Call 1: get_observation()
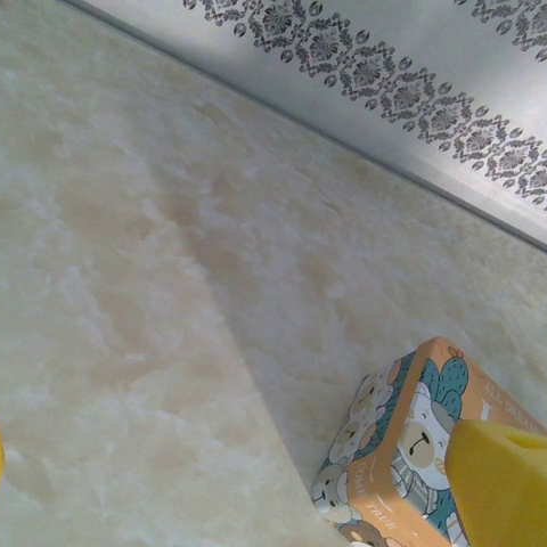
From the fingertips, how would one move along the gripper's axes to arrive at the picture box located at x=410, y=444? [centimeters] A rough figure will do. Right by 10 cm, down by 12 cm and forward by 11 cm.
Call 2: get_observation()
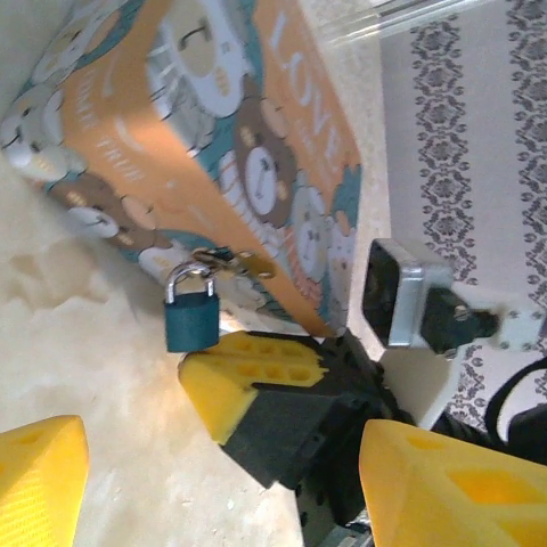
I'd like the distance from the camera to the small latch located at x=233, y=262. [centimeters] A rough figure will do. 18 cm.
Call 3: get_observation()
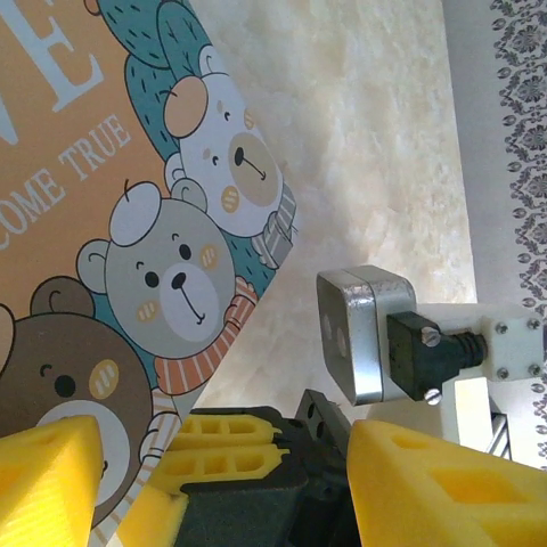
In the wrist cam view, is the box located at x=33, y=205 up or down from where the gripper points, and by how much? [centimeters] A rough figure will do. Up by 4 cm.
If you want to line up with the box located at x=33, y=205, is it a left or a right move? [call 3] Left.
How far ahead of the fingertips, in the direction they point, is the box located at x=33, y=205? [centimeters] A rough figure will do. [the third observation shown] 3 cm.
